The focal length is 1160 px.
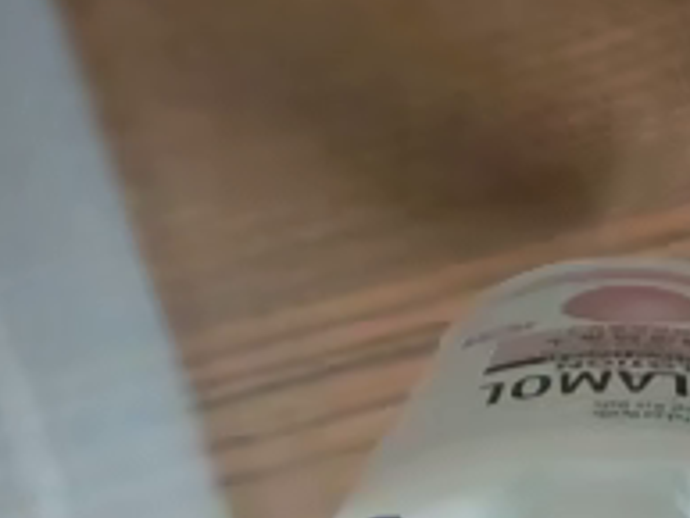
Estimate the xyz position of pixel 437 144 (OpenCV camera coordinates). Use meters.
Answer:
(0.021, -0.025, 0.250)

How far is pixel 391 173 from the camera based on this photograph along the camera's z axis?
0.254 m

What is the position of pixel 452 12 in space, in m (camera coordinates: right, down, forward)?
(0.023, -0.052, 0.242)

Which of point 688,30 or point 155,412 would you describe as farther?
point 155,412

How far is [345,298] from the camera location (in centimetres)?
26.4

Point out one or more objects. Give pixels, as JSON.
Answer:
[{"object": "white Calamol bottle", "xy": [616, 398]}]

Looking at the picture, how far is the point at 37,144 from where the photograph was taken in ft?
0.897

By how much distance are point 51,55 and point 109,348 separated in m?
0.067

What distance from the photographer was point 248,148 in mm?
262

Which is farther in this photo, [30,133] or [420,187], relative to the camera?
[30,133]

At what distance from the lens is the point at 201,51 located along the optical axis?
0.260m

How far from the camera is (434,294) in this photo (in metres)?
0.258

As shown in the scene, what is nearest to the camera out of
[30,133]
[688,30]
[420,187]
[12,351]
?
[12,351]

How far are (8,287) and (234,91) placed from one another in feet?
0.217

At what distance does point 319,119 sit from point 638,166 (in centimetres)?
7.0

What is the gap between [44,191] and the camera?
10.80 inches

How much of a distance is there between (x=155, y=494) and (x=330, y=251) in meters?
0.065

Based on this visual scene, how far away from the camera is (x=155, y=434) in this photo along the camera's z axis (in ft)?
0.910
